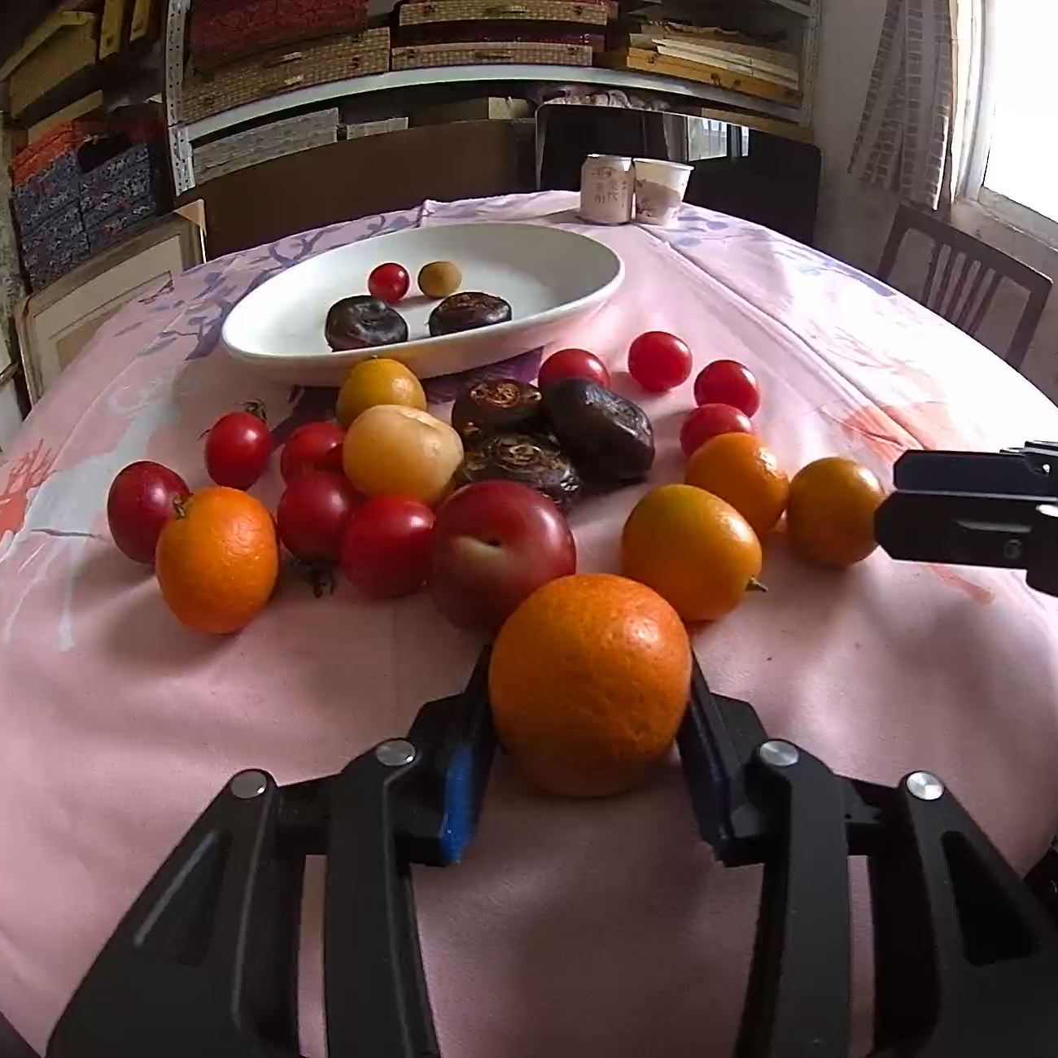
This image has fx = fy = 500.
**Question:** In a depth image where larger numbers mean farther from the camera, which would have the smaller value, the big orange at (590,670) or the dark brown wrinkled fruit at (359,321)?
**Answer:** the big orange

**Question:** To get the can at (608,174) sharp after focusing on the dark brown wrinkled fruit at (359,321), would the focus have to move closer in?
**Answer:** no

**Question:** If the can at (608,174) slides left in the image, does the sideways gap between it and the dark brown wrinkled fruit at (359,321) get smaller?
**Answer:** yes

**Question:** In 'the big orange at (590,670) is ___ the camera than the can at (608,174)', which phrase, farther from or closer to, would make the sentence wrong?
**Answer:** farther from

**Question:** To push the dark brown wrinkled fruit at (359,321) off the nearer of the photo's left and right edges, which side of it do I poke, left or right?
**Answer:** right

